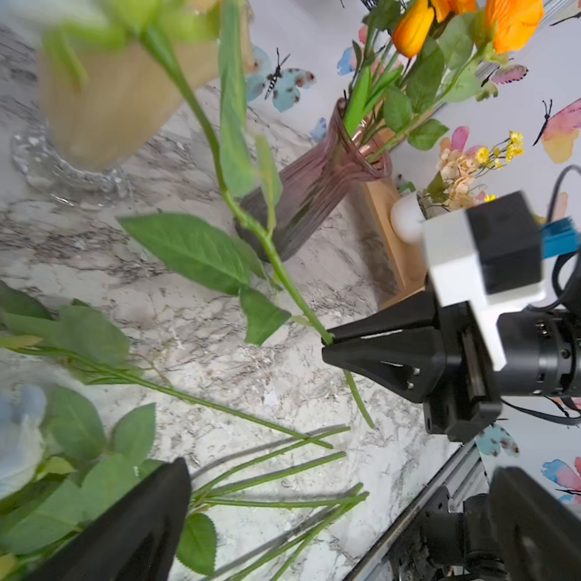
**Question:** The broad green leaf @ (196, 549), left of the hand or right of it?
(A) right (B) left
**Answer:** B

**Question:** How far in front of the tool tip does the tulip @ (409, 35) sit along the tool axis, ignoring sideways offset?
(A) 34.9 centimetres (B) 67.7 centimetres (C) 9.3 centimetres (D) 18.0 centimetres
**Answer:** A

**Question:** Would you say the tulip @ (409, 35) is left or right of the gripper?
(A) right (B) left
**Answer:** A

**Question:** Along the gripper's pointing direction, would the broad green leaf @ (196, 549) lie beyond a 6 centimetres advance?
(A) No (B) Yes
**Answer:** B

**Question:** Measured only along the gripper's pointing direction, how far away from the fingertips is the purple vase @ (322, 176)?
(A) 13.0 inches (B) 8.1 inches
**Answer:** A

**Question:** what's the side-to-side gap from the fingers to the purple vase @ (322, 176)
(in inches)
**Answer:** 0.7 inches to the left

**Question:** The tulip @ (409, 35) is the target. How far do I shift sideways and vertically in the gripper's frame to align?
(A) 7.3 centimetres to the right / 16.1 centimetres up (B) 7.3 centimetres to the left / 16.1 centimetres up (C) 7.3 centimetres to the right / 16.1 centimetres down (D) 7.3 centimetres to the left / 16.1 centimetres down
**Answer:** A

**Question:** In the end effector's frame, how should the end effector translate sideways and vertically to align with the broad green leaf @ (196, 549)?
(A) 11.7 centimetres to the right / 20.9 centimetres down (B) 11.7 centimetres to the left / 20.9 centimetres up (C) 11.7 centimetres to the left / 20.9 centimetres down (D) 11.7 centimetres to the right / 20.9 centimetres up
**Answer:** C

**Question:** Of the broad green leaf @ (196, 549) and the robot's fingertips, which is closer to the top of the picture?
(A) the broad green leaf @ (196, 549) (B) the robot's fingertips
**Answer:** B

